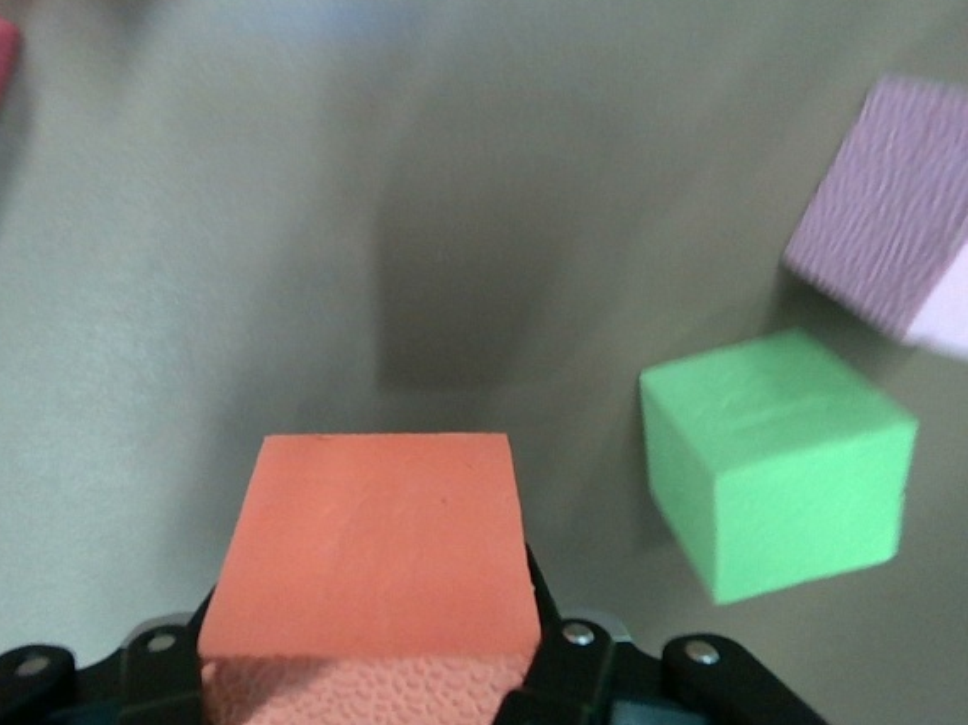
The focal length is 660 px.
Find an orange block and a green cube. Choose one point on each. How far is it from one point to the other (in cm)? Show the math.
Orange block: pixel (367, 537), depth ~ 12.5 cm
Green cube: pixel (772, 464), depth ~ 18.6 cm
Offset across the image ~ 11.0 cm
Depth offset = 18.6 - 12.5 = 6.1 cm
Straight-line distance = sqrt(offset across the image**2 + depth offset**2) = sqrt(11.0**2 + 6.1**2) = 12.6 cm
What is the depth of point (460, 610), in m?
0.111
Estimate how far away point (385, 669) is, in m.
0.104
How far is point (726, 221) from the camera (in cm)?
21.3
